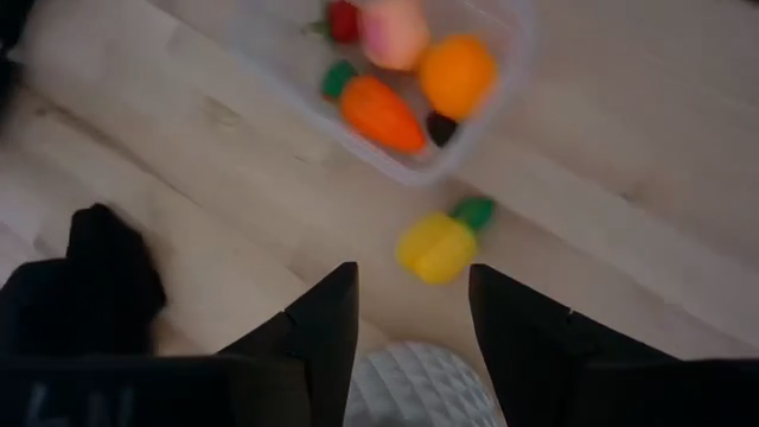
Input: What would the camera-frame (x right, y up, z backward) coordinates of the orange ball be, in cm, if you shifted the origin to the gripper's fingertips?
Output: (3.7, 11.0, -13.3)
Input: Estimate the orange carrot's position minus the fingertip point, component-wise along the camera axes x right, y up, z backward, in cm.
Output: (-1.2, 9.2, -15.9)
